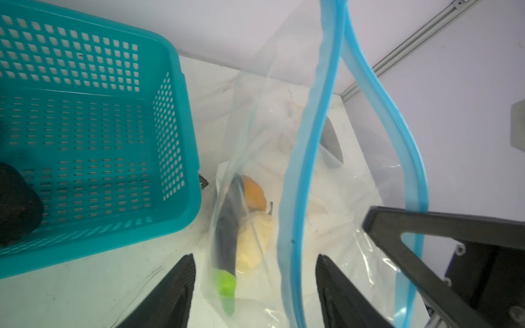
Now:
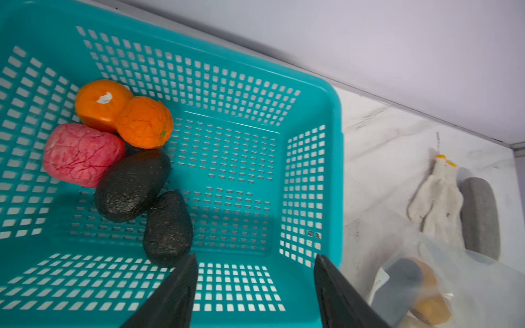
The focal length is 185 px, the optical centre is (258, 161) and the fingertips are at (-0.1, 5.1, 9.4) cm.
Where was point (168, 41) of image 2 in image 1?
out of view
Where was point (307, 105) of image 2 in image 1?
[151, 60]
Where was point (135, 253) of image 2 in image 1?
out of view
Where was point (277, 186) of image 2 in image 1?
[150, 146]
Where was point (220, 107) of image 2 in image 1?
[57, 76]
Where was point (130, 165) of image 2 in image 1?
out of view
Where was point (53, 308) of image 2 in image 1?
out of view
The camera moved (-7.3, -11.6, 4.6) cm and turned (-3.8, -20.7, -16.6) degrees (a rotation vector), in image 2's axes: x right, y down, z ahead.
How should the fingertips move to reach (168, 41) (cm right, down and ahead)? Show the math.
In image 1: out of view, so can't triangulate
Estimated depth ≈ 19.3 cm
Right of the camera ≈ -9.4 cm
Down from the camera ≈ -11.7 cm
Offset = (right, down, depth) - fingertips = (-9.4, -11.7, 19.3) - (-0.1, 5.1, 9.4) = (-9.3, -16.8, 9.9) cm
Is that point where the fingertips would close? no
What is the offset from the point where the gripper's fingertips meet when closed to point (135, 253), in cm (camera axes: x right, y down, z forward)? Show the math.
In image 1: out of view, so can't triangulate
Estimated depth ≈ 23.1 cm
Right of the camera ≈ -15.3 cm
Down from the camera ≈ 10.8 cm
Offset = (right, down, depth) - fingertips = (-15.3, 10.8, 23.1) - (-0.1, 5.1, 9.4) = (-15.2, 5.7, 13.7) cm
Is that point where the fingertips would close? no
